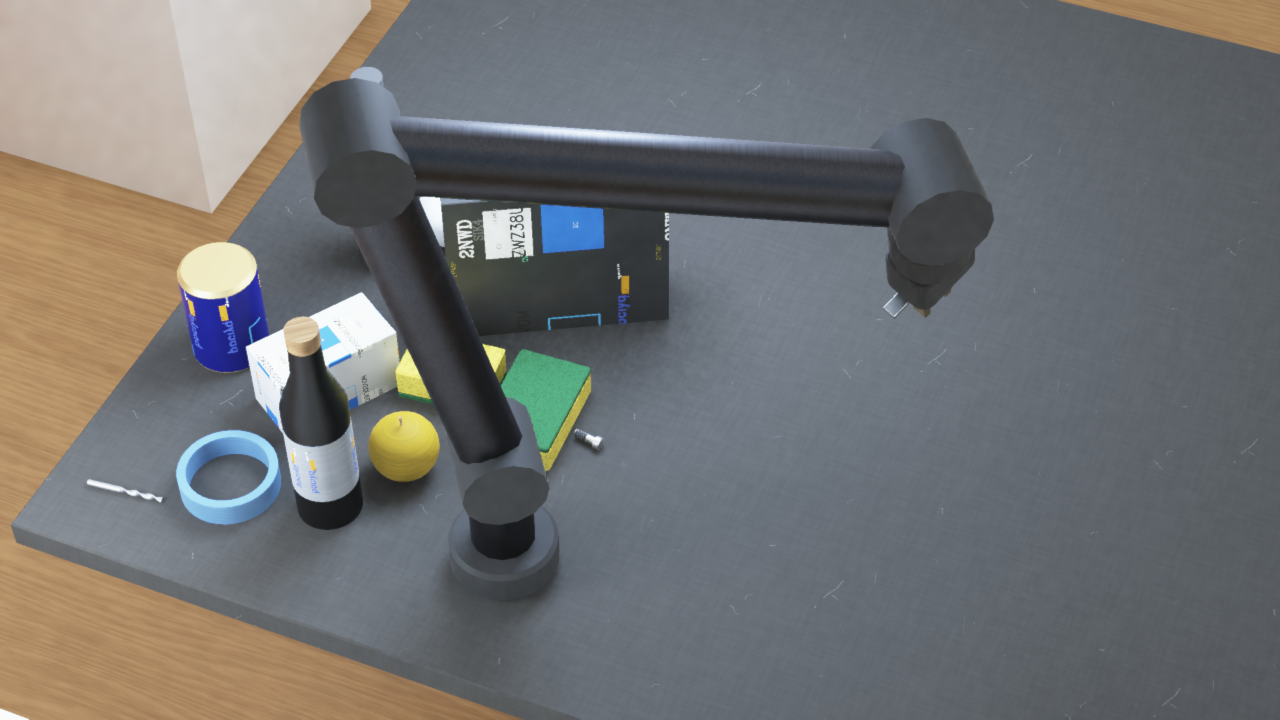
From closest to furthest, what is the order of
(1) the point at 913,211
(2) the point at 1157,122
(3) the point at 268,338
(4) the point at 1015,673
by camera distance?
(1) the point at 913,211
(4) the point at 1015,673
(3) the point at 268,338
(2) the point at 1157,122

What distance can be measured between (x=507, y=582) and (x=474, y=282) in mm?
328

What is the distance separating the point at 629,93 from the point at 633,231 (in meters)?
0.36

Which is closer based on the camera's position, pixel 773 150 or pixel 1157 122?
pixel 773 150

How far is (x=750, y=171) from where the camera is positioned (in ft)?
5.51

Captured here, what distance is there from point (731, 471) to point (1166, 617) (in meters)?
0.41

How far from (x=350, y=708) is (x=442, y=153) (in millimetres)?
1312

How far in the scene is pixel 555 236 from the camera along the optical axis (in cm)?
216.9

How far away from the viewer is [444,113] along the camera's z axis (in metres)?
2.48

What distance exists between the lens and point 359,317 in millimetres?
2173

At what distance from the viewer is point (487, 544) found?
6.602ft

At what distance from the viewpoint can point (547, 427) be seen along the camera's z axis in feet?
7.00

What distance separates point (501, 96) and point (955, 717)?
35.48 inches

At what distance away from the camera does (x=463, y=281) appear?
2.20m

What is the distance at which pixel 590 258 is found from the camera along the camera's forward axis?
2195 millimetres

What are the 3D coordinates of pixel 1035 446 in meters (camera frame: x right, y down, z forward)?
(0.367, 0.080, 2.155)

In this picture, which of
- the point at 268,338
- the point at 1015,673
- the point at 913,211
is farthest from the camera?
the point at 268,338

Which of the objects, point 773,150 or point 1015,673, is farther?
point 1015,673

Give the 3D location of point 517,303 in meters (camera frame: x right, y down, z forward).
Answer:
(-0.118, -0.054, 2.228)

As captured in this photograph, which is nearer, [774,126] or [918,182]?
[918,182]

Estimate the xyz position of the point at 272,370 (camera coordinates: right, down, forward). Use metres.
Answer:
(-0.337, 0.010, 2.128)

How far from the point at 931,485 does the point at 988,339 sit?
0.645 feet

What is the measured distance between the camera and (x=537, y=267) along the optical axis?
219.6cm
